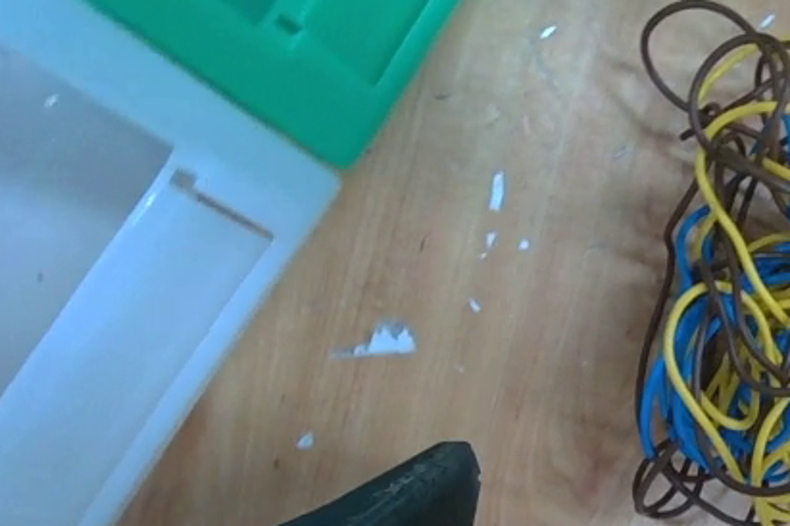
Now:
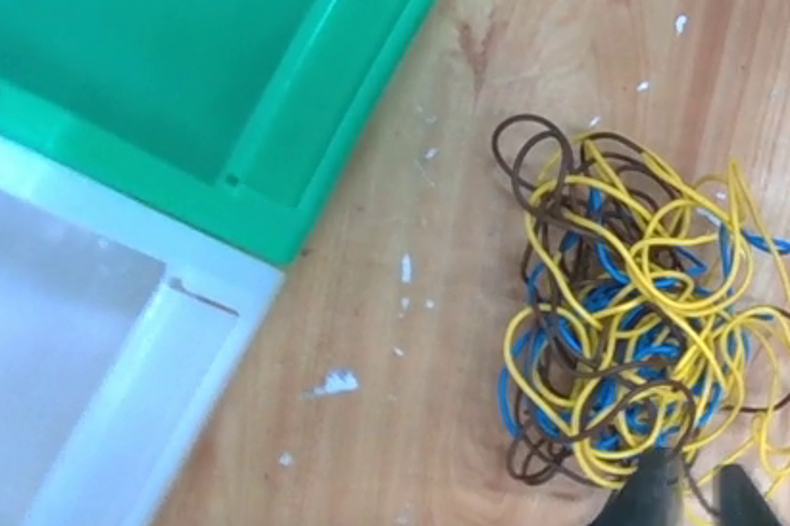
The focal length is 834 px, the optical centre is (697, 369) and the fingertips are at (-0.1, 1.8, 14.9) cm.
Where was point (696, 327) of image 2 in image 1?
out of view
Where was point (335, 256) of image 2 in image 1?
[400, 161]
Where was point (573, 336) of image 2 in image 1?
[754, 331]
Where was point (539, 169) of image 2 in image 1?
[728, 85]
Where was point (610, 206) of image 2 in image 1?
out of view
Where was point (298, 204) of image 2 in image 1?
[378, 79]
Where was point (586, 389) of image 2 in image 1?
[773, 412]
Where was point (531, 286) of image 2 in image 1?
[674, 243]
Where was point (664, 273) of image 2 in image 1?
out of view
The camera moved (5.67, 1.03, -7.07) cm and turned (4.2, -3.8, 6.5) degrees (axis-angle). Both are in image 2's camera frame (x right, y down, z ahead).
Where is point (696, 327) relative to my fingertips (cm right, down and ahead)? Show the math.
Match in image 1: out of view, so can't triangulate
Estimated depth ≈ 24.6 cm
Right of the camera = (x − centre x) × depth / focal length = (696 − 697) × 24.6 / 834 = 0.0 cm
Down from the camera = (y − centre y) × depth / focal length = (327 − 369) × 24.6 / 834 = -1.2 cm
Offset = (right, down, depth) − fingertips = (0.0, -1.2, 24.6) − (-0.1, 1.8, 14.9) = (0.1, -3.0, 9.7) cm
If I closed now, would that point be between the fingertips? no
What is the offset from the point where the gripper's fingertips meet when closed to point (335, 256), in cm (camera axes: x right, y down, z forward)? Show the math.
Match in image 1: (400, 161)
Lens distortion: small
Corrected for the turn = (400, 161) rotated by (-4.2, 3.8, -6.5) degrees = (447, 259)
Disparity in x = 447 − 335 = 112 px
Pixels from centre = 447 − 697 = -250 px
Depth = (focal length × move right − pixels from centre × move ahead) / disparity = (834 × 5.67 − (-250) × (-7.07)) / 112 = (4728.78 − 1767.5) / 112 = 2961.28 / 112 = 26.4 cm
Right of the camera = (x − centre x) × depth / focal length = (335 − 697) × 26.4 / 834 = -11.5 cm
Down from the camera = (y − centre y) × depth / focal length = (256 − 369) × 26.4 / 834 = -3.6 cm
Offset = (right, down, depth) − fingertips = (-11.5, -3.6, 26.4) − (-0.1, 1.8, 14.9) = (-11.4, -5.4, 11.5) cm
If I closed now, would that point be between the fingertips? no
